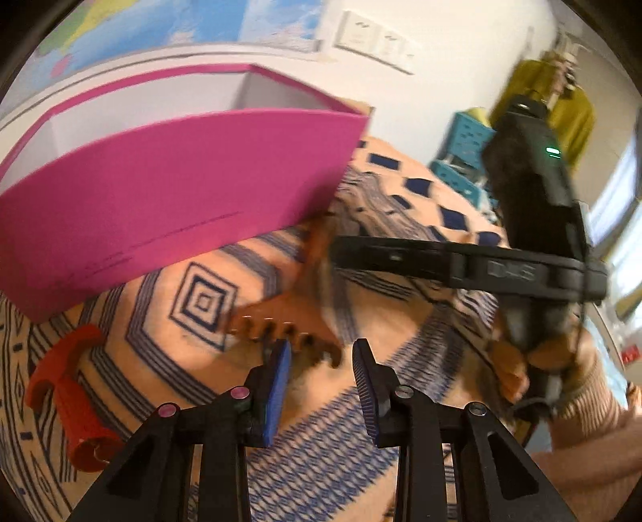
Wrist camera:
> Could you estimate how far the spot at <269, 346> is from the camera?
5.6 inches.
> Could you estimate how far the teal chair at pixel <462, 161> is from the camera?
28.3 inches.
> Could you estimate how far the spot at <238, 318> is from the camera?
5.5 inches.
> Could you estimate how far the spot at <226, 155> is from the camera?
4.7 inches.
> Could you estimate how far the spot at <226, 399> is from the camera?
2.8 inches.
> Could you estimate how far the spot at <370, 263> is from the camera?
5.2 inches.
